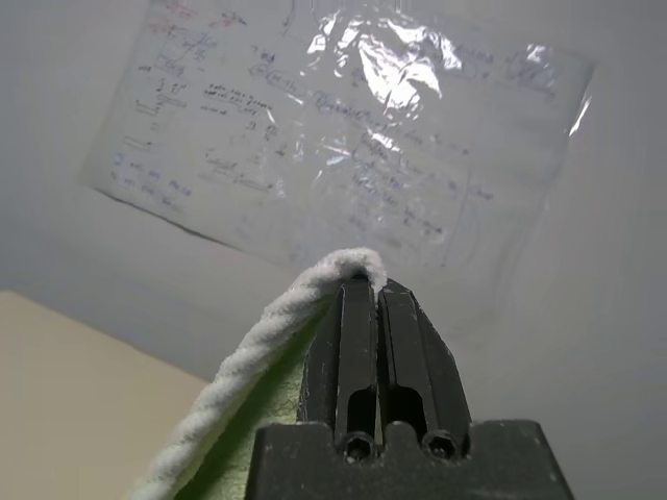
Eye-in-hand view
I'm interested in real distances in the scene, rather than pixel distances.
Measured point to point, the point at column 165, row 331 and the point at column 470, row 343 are 0.91 metres apart.
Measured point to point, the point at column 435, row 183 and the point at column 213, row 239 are 0.68 metres apart.
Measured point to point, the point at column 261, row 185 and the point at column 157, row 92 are 0.43 metres apart.
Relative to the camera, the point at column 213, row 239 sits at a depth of 1.23 metres.
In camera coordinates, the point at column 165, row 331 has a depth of 1.23 metres.
